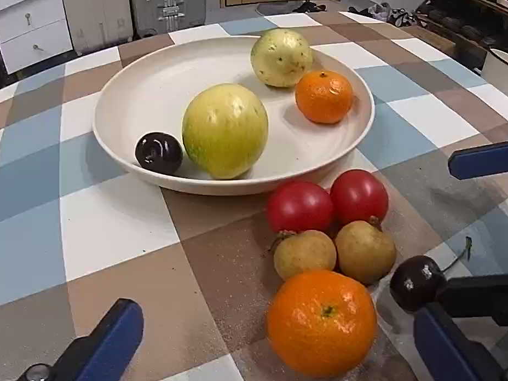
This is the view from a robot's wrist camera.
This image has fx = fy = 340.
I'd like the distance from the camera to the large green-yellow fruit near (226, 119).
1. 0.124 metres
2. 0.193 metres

2.

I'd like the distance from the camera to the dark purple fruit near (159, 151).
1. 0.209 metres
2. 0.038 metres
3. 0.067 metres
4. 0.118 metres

1.

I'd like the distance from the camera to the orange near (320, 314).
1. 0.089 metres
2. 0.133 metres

2.

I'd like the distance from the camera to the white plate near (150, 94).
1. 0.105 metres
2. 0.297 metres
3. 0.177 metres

2.

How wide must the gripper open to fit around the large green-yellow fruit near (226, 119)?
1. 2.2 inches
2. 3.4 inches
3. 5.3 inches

1.

